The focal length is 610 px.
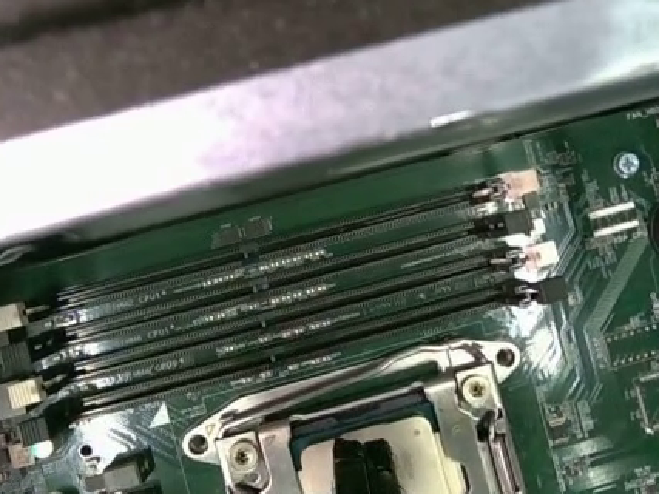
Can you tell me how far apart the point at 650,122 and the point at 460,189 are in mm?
63

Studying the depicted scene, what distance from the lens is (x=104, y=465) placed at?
0.17 metres

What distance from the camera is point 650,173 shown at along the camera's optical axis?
0.602ft

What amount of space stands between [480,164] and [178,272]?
9.3cm

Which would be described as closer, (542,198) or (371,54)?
(371,54)

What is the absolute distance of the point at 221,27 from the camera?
1.23 inches

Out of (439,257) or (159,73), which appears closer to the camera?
(159,73)

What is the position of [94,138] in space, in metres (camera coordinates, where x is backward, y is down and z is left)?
(-0.031, -0.006, 0.012)

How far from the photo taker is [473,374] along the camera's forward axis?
0.577 feet

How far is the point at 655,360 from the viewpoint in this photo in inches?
7.24

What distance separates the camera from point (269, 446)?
6.76 inches

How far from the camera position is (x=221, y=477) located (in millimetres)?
176

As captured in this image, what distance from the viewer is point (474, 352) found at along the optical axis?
0.583 feet

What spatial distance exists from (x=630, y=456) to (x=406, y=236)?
94mm

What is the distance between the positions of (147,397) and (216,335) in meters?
0.03

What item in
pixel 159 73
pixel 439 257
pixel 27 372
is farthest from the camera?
pixel 439 257

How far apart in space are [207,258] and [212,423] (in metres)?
0.05

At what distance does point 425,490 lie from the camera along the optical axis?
0.567ft

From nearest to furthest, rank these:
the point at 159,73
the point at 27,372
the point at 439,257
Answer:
1. the point at 159,73
2. the point at 27,372
3. the point at 439,257

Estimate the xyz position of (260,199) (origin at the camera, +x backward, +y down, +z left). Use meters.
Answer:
(-0.174, -0.014, 0.020)

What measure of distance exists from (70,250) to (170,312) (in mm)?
34

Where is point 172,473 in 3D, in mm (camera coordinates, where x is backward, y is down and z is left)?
(-176, 64, 45)
